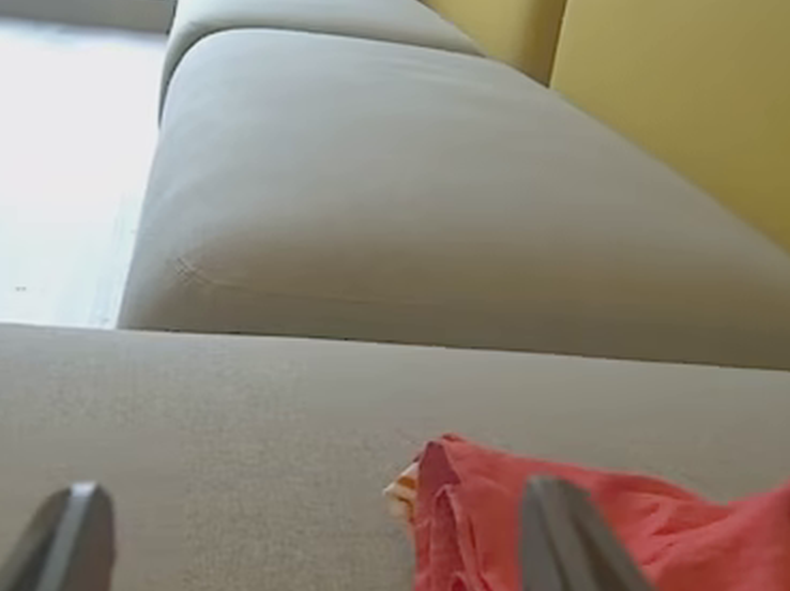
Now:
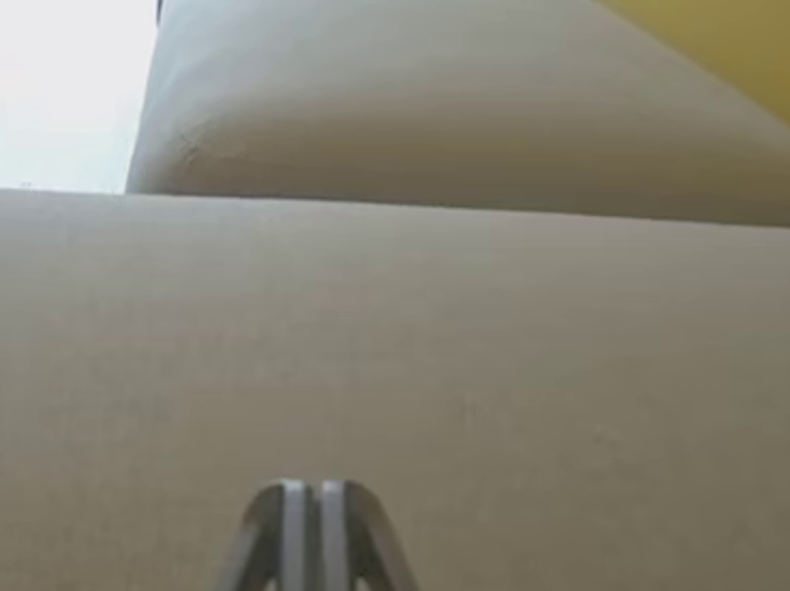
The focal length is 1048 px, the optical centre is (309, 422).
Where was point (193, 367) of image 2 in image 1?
[183, 546]
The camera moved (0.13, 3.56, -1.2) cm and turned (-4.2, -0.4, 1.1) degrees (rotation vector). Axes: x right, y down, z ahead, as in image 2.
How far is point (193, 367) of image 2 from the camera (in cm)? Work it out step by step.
Same point in image 1: (183, 546)
Lens distortion: small
Without the rotation = (183, 546) rotated by (4.2, 0.4, -1.1) degrees = (193, 471)
Disparity in y = 471 - 367 = 104 px
Pixels from centre = 471 - 422 = 49 px
Depth = (focal length × move down - pixels from centre × move ahead) / disparity = (1048 × 3.56 - 49 × (-1.2)) / 104 = (3730.88 - (-58.8)) / 104 = 3789.68 / 104 = 36.4 cm
